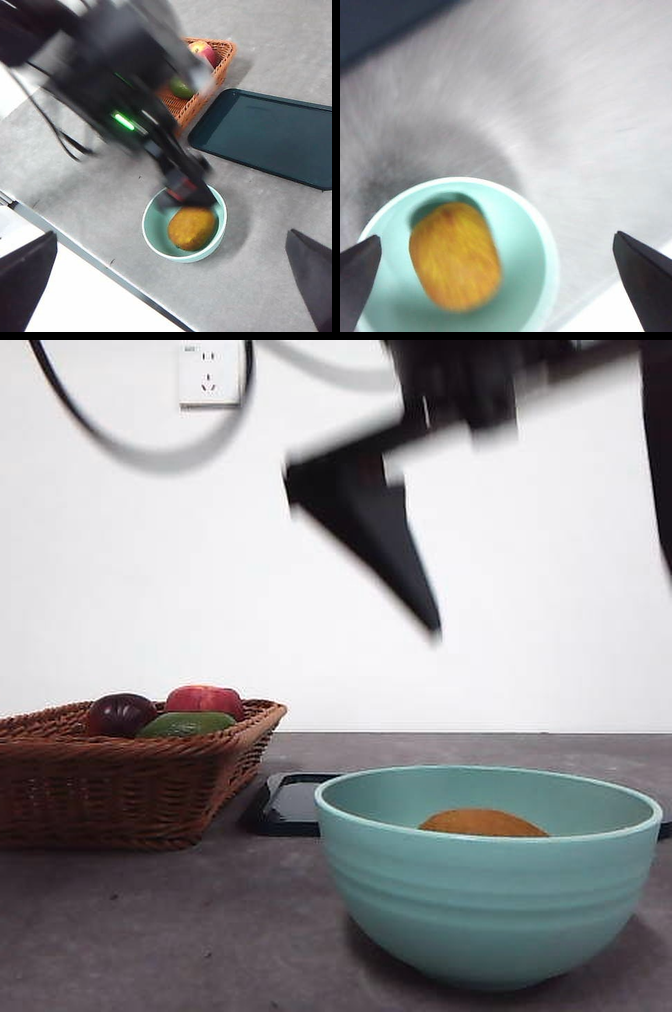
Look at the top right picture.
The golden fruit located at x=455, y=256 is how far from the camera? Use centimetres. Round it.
21
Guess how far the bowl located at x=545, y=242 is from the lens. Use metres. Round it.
0.21
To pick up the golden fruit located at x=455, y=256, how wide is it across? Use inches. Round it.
2
